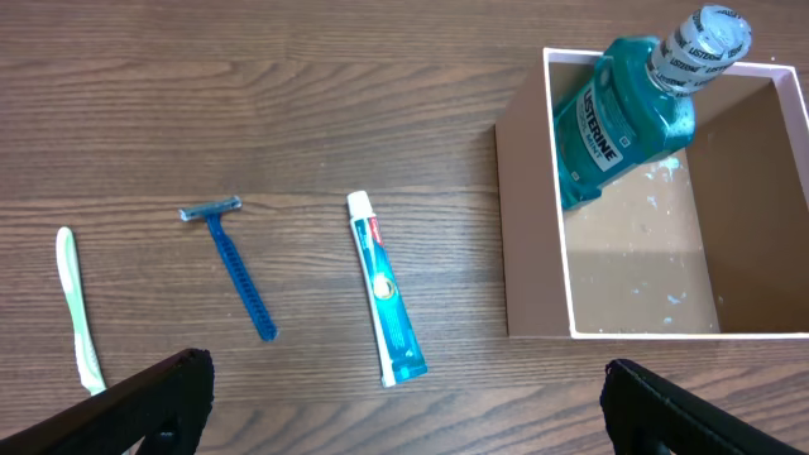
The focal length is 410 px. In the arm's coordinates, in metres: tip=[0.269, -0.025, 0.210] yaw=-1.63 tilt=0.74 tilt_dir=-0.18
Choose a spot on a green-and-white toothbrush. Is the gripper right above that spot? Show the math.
Green-and-white toothbrush: at (66, 244)
Going straight down, the gripper lands at: (370, 353)
Error right in the picture ≈ -0.224 m
Error up in the picture ≈ 0.073 m
Picture right, in the arm's axes = (cos(yaw), sin(yaw)) = (cos(-1.63), sin(-1.63)) = (-0.059, -0.998)
Picture up, in the arm's axes = (-sin(yaw), cos(yaw)) = (0.998, -0.059)
Move = error right × picture right + error up × picture up = -0.224 × (-0.059, -0.998) + 0.073 × (0.998, -0.059) = (0.086, 0.219) m
Target = tip + move = (0.269, -0.025) + (0.086, 0.219) = (0.355, 0.194) m
Length of the move = √(0.086² + 0.219²) = 0.235 m
Lined up (within 0.02 m)? 0.235 ≥ 0.02, so no
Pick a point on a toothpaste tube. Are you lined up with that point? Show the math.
Toothpaste tube: at (400, 353)
Going straight down, the gripper lands at: (370, 353)
Error right in the picture ≈ 0.021 m
Error up in the picture ≈ 0.001 m
Picture right, in the arm's axes = (cos(yaw), sin(yaw)) = (cos(-1.63), sin(-1.63)) = (-0.059, -0.998)
Picture up, in the arm's axes = (-sin(yaw), cos(yaw)) = (0.998, -0.059)
Move = error right × picture right + error up × picture up = 0.021 × (-0.059, -0.998) + 0.001 × (0.998, -0.059) = (0.000, -0.021) m
Target = tip + move = (0.269, -0.025) + (0.000, -0.021) = (0.269, -0.046) m
Length of the move = √(0.000² + (-0.021)²) = 0.021 m
Lined up (within 0.02 m)? 0.021 ≥ 0.02, so no
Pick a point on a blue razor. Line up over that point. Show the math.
Blue razor: at (209, 210)
Going straight down, the gripper lands at: (370, 353)
Error right in the picture ≈ -0.124 m
Error up in the picture ≈ 0.101 m
Picture right, in the arm's axes = (cos(yaw), sin(yaw)) = (cos(-1.63), sin(-1.63)) = (-0.059, -0.998)
Picture up, in the arm's axes = (-sin(yaw), cos(yaw)) = (0.998, -0.059)
Move = error right × picture right + error up × picture up = -0.124 × (-0.059, -0.998) + 0.101 × (0.998, -0.059) = (0.108, 0.118) m
Target = tip + move = (0.269, -0.025) + (0.108, 0.118) = (0.377, 0.093) m
Length of the move = √(0.108² + 0.118²) = 0.160 m
Lined up to begin with (within 0.02 m)? 0.160 ≥ 0.02, so no
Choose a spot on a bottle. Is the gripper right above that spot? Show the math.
Bottle: at (625, 124)
Going straight down, the gripper lands at: (370, 353)
Error right in the picture ≈ 0.142 m
Error up in the picture ≈ 0.134 m
Picture right, in the arm's axes = (cos(yaw), sin(yaw)) = (cos(-1.63), sin(-1.63)) = (-0.059, -0.998)
Picture up, in the arm's axes = (-sin(yaw), cos(yaw)) = (0.998, -0.059)
Move = error right × picture right + error up × picture up = 0.142 × (-0.059, -0.998) + 0.134 × (0.998, -0.059) = (0.125, -0.150) m
Target = tip + move = (0.269, -0.025) + (0.125, -0.150) = (0.394, -0.175) m
Length of the move = √(0.125² + (-0.150)²) = 0.195 m
Lined up (within 0.02 m)? 0.195 ≥ 0.02, so no
